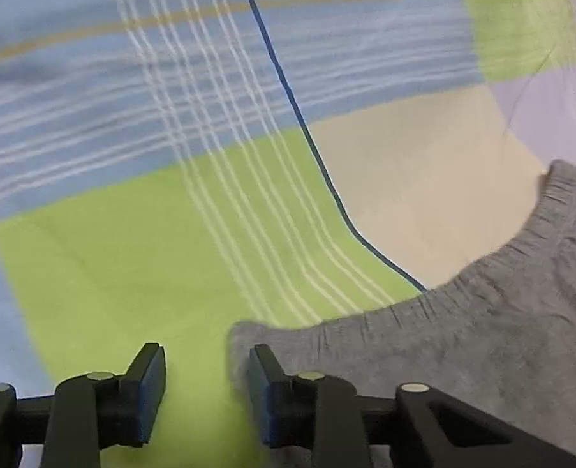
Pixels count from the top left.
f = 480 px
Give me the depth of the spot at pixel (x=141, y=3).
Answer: It's 21.9 centimeters away.
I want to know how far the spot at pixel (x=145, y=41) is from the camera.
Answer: I'd say 22.3 centimeters.
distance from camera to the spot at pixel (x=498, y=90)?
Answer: It's about 34.2 centimeters away.
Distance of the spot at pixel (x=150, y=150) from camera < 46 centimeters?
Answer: Yes
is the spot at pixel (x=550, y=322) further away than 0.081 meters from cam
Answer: Yes
